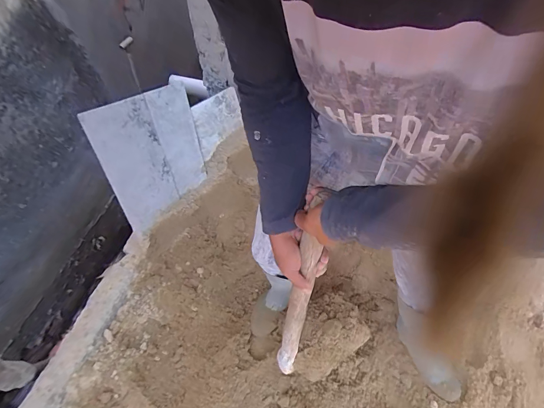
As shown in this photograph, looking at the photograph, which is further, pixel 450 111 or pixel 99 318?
pixel 99 318

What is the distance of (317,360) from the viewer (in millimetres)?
941

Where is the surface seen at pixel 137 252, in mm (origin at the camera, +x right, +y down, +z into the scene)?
(-473, 169, 1202)

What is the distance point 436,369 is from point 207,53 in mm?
1340

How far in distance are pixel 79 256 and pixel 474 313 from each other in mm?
1941

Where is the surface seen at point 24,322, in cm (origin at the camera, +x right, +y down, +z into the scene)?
(-118.4, 56.8, 167.5)

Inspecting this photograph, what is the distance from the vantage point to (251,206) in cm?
136.3

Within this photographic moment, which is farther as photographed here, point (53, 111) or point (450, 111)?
point (53, 111)

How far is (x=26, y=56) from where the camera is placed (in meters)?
1.430

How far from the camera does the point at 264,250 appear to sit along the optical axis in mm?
767

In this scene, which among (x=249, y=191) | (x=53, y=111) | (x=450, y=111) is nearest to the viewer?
(x=450, y=111)

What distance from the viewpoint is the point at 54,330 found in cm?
184.4

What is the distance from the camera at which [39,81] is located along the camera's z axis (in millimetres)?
1487

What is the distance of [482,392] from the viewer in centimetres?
101.4

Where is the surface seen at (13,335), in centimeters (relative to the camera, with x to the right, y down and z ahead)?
(-120.4, 61.7, 163.7)

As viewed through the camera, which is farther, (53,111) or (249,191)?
(53,111)

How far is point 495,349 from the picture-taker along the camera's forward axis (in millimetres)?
1075

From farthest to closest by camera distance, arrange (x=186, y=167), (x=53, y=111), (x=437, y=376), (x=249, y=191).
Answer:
(x=53, y=111), (x=249, y=191), (x=186, y=167), (x=437, y=376)

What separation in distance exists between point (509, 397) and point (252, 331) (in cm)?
86.2

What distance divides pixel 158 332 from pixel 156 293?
4.92 inches

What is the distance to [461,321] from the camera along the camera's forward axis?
1103mm

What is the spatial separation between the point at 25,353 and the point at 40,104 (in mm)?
1202

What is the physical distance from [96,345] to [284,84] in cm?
101.9
